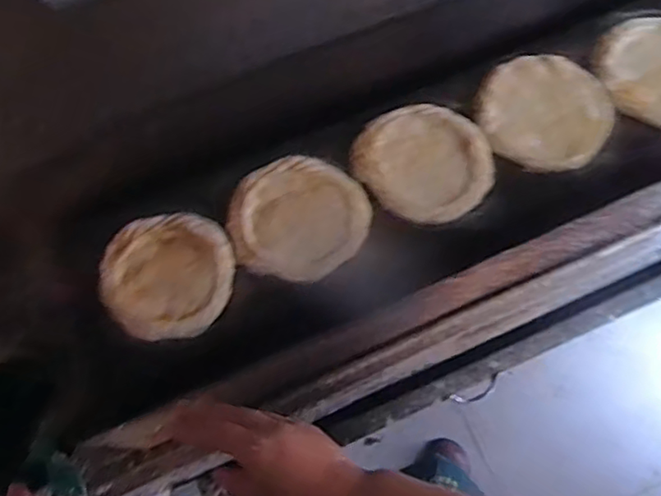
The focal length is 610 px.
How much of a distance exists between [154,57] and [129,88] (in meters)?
0.042

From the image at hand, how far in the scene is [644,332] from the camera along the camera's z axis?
1.431 metres

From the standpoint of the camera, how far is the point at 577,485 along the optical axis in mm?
1317

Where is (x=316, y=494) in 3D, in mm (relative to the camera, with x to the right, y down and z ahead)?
(-10, 171, 424)

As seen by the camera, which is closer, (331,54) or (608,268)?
(331,54)

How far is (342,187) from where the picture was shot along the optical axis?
65.3cm

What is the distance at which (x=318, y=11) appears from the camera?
2.035 ft

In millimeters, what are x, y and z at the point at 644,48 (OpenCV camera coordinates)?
(357, -227, 702)

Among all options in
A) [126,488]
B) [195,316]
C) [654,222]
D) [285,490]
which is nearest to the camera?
[285,490]

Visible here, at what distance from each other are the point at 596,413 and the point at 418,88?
0.953 m

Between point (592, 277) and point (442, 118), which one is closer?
point (442, 118)

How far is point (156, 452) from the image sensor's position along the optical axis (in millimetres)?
697

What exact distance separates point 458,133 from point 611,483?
3.298 feet

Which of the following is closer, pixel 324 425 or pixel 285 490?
pixel 285 490

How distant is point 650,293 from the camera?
2.852 ft

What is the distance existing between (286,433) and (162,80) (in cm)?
37.4

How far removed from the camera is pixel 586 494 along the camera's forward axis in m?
1.312

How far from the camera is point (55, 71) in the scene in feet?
1.878

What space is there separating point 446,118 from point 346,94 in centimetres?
11.5

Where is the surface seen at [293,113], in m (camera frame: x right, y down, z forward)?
(-0.042, -0.150, 0.680)

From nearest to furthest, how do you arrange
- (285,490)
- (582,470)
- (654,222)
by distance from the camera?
1. (285,490)
2. (654,222)
3. (582,470)

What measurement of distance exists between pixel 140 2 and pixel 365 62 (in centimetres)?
25.1

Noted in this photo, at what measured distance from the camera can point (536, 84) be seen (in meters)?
0.683
